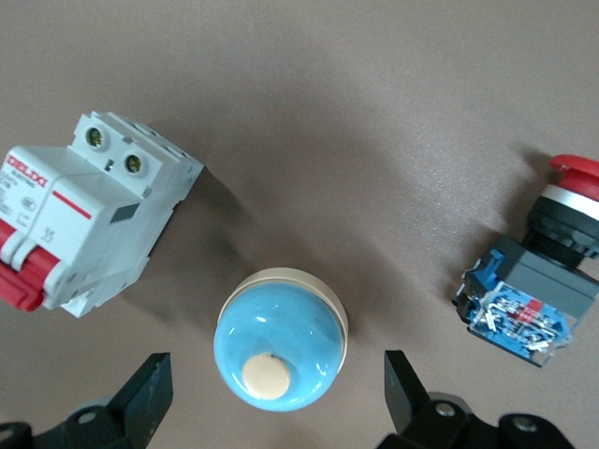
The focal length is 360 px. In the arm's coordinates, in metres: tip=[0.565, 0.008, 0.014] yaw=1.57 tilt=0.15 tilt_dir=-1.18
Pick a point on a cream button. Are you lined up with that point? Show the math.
Cream button: at (266, 376)
Spot straight below the gripper: (277, 357)
Gap right in the picture ≈ -0.001 m
Gap up in the picture ≈ 0.002 m
Picture right, in the arm's axes = (cos(yaw), sin(yaw)) = (cos(1.57), sin(1.57)) = (0.001, 1.000)
Picture up, in the arm's axes = (-sin(yaw), cos(yaw)) = (-1.000, 0.001)
Move = gap right * picture right + gap up * picture up = -0.001 * (0.001, 1.000) + 0.002 * (-1.000, 0.001) = (-0.002, -0.001) m
New position = tip + move = (0.565, 0.008) + (-0.002, -0.001) = (0.563, 0.007) m
Distance to move = sqrt((-0.002)^2 + (-0.001)^2) = 0.002 m
Lined up (within 0.02 m)? 0.002 < 0.02, so yes
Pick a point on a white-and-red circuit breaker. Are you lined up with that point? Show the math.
White-and-red circuit breaker: at (79, 224)
Spot straight below the gripper: (277, 357)
Gap right in the picture ≈ -0.054 m
Gap up in the picture ≈ 0.069 m
Picture right, in the arm's axes = (cos(yaw), sin(yaw)) = (cos(1.57), sin(1.57)) = (0.001, 1.000)
Picture up, in the arm's axes = (-sin(yaw), cos(yaw)) = (-1.000, 0.001)
Move = gap right * picture right + gap up * picture up = -0.054 * (0.001, 1.000) + 0.069 * (-1.000, 0.001) = (-0.069, -0.054) m
New position = tip + move = (0.565, 0.008) + (-0.069, -0.054) = (0.496, -0.046) m
Distance to move = sqrt((-0.069)^2 + (-0.054)^2) = 0.088 m
Lined up (within 0.02 m)? 0.088 >= 0.02, so no
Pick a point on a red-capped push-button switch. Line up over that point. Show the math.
Red-capped push-button switch: at (539, 280)
Spot straight below the gripper: (277, 357)
Gap right in the picture ≈ 0.103 m
Gap up in the picture ≈ 0.042 m
Picture right, in the arm's axes = (cos(yaw), sin(yaw)) = (cos(1.57), sin(1.57)) = (0.001, 1.000)
Picture up, in the arm's axes = (-sin(yaw), cos(yaw)) = (-1.000, 0.001)
Move = gap right * picture right + gap up * picture up = 0.103 * (0.001, 1.000) + 0.042 * (-1.000, 0.001) = (-0.042, 0.103) m
New position = tip + move = (0.565, 0.008) + (-0.042, 0.103) = (0.523, 0.111) m
Distance to move = sqrt((-0.042)^2 + 0.103^2) = 0.111 m
Lined up before moving (within 0.02 m)? 0.111 >= 0.02, so no
